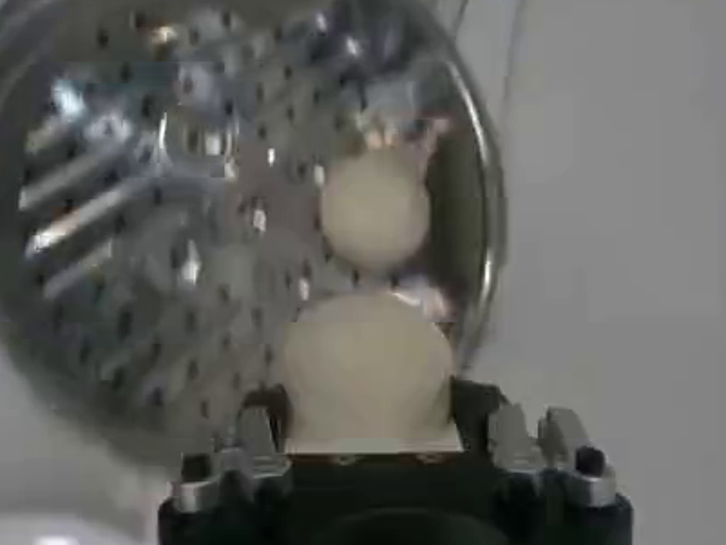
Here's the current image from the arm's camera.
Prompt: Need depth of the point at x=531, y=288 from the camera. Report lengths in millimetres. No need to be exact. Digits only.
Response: 630

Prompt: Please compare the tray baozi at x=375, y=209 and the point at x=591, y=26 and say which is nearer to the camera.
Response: tray baozi at x=375, y=209

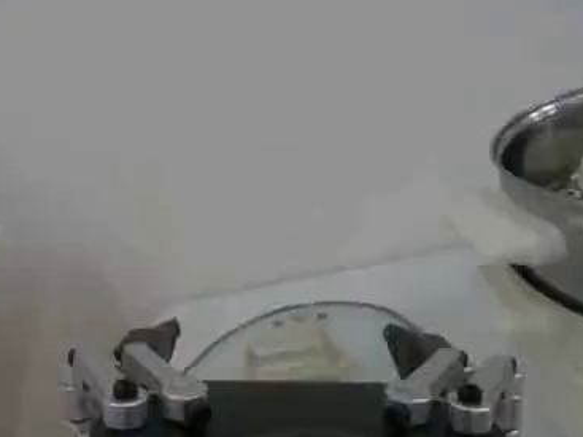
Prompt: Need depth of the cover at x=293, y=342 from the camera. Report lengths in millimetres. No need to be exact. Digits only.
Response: 550

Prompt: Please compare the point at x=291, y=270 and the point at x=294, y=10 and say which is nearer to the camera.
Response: point at x=294, y=10

